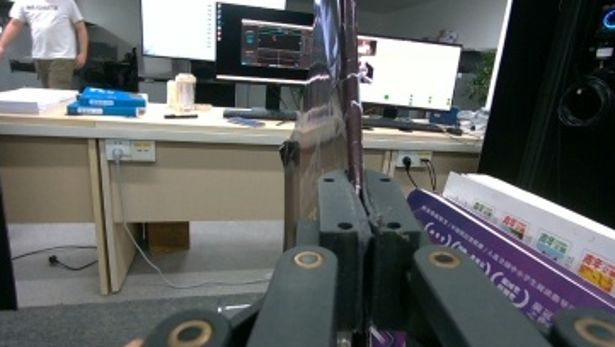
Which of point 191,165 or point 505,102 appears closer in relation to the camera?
point 505,102

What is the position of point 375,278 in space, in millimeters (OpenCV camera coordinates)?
(15, 23, 79)

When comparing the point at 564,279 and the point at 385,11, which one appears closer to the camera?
the point at 564,279

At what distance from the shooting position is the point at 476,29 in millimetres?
4494

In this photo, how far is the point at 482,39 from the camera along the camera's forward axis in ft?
14.487

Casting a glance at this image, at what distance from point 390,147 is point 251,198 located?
25.64 inches

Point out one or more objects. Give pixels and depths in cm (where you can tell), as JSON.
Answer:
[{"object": "thin magazine", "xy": [331, 72]}, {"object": "person", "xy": [46, 24]}, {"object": "desk", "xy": [135, 126], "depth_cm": 140.1}, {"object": "purple book", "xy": [510, 267], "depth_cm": 24.8}, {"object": "white book", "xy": [574, 245], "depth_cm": 24.2}]

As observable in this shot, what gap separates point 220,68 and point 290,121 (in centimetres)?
45.7

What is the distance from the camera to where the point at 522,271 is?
9.48 inches

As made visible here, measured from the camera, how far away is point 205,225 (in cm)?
229.1

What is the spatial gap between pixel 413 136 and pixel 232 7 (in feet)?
3.411

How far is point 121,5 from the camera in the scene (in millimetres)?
4403

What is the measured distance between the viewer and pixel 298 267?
6.8 cm

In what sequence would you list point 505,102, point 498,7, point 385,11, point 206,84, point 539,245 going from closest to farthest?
1. point 539,245
2. point 505,102
3. point 206,84
4. point 498,7
5. point 385,11

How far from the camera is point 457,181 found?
34.7 cm

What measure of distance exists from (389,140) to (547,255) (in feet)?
4.580

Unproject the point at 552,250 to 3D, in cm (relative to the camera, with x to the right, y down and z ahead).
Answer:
(17.6, 5.6, 25.5)

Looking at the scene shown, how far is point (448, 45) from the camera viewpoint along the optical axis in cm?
182.6
